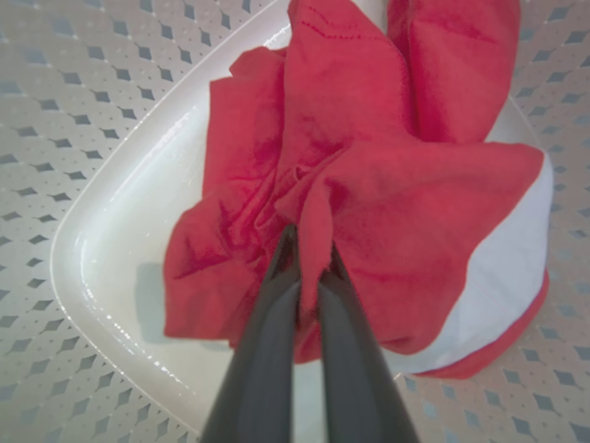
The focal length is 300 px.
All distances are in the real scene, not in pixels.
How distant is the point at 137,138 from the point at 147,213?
1.57 inches

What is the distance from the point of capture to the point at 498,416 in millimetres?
109

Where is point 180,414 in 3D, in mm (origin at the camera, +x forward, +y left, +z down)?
(161, 60, 102)

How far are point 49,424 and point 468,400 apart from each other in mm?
170

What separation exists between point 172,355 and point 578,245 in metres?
0.211

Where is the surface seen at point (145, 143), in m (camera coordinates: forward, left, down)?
(0.157, 0.077, -0.041)

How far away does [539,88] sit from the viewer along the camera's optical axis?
132 mm

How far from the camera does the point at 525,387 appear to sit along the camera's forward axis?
0.352ft

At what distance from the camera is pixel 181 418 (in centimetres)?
16.0

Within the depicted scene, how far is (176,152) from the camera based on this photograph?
161mm

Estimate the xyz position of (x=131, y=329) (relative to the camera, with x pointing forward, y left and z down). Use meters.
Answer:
(0.169, 0.089, 0.059)

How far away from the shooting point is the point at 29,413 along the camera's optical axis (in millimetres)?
116

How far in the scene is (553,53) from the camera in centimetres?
11.8

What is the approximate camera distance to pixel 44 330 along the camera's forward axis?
140 mm

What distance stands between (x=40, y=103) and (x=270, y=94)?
88 mm

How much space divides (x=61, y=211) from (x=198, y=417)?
12.8 centimetres

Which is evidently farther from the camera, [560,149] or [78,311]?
[78,311]

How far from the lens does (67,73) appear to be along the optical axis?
10.8 cm

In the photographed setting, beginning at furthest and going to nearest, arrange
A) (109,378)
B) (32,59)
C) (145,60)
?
(109,378)
(145,60)
(32,59)

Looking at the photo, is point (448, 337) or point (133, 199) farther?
point (133, 199)

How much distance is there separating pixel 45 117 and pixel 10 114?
0.012m

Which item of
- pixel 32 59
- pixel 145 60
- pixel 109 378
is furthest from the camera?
pixel 109 378
